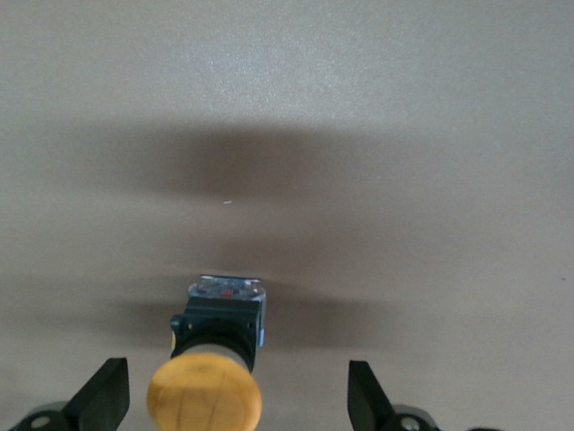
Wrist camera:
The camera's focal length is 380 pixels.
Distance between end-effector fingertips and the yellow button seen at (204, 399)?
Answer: I estimate 4.5 centimetres.
